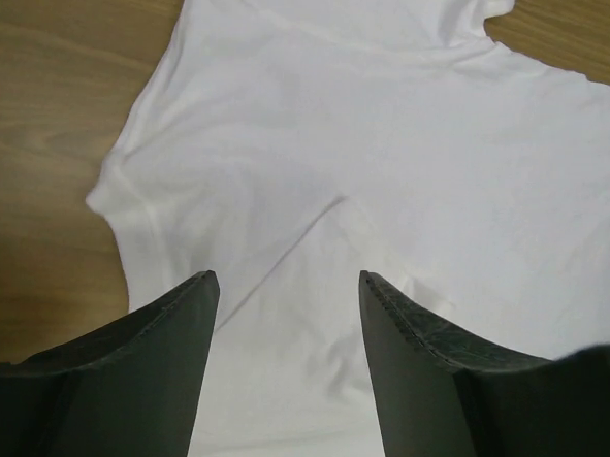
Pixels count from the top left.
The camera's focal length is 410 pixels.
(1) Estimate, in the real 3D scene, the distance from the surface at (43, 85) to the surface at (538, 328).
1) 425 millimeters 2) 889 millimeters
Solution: 1) 425 millimeters
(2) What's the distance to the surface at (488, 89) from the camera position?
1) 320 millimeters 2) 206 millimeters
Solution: 1) 320 millimeters
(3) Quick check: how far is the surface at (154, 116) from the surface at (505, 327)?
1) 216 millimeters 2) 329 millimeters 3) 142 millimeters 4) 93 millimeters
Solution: 2) 329 millimeters
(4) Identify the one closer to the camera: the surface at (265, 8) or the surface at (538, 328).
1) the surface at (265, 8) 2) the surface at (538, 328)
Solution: 1) the surface at (265, 8)
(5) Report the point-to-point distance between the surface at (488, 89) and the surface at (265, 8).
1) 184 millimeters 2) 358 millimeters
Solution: 1) 184 millimeters
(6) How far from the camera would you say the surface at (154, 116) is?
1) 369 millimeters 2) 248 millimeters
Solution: 2) 248 millimeters
